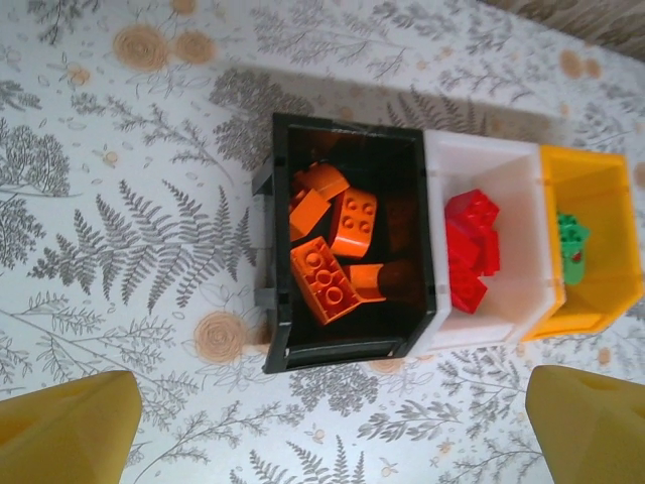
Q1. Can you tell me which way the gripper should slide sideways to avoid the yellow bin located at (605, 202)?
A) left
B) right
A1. A

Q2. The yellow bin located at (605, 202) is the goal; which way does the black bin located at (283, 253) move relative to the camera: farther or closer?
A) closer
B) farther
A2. B

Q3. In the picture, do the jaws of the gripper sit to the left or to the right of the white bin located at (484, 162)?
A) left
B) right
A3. A

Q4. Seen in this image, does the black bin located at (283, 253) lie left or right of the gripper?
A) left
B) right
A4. A

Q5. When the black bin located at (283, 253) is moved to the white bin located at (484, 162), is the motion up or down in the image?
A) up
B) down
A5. A

